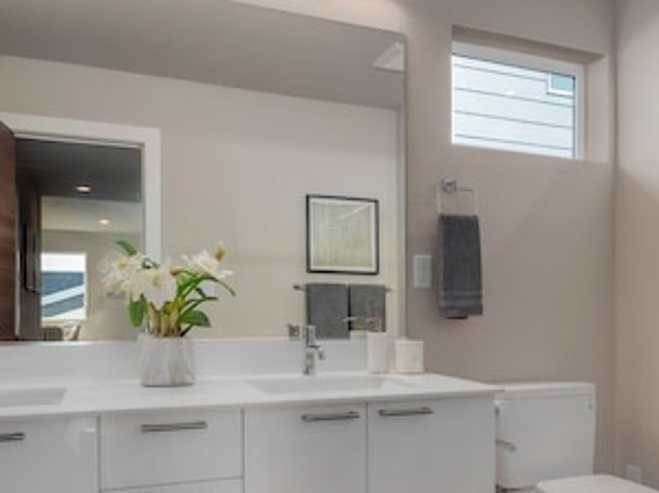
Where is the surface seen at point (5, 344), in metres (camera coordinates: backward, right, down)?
(-1.76, -0.98, 0.31)

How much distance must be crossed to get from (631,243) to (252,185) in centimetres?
161

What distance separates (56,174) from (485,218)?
5.08 feet

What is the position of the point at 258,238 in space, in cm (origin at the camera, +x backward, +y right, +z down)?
(-203, -24, -1)

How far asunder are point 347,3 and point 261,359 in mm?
1337

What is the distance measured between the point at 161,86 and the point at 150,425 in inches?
44.9

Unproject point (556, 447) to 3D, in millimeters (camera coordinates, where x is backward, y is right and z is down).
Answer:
(-2049, 843, 754)

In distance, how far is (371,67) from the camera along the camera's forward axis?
2233mm

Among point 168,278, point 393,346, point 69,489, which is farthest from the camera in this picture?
point 393,346

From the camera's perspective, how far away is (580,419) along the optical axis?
6.86 ft

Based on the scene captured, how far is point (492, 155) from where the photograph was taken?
2.36 m

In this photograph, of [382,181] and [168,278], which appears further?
[382,181]

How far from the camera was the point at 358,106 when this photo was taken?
7.23 ft

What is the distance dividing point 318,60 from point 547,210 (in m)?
1.11

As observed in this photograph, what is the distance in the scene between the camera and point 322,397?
155 cm

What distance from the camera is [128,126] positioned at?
6.39ft

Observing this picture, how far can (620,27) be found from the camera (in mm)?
2596

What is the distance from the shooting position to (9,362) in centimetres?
176

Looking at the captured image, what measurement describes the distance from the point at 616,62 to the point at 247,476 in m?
2.33

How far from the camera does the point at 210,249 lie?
6.50ft

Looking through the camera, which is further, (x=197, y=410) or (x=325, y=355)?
(x=325, y=355)

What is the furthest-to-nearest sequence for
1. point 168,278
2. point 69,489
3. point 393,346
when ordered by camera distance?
point 393,346 > point 168,278 > point 69,489

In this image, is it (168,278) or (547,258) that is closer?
(168,278)
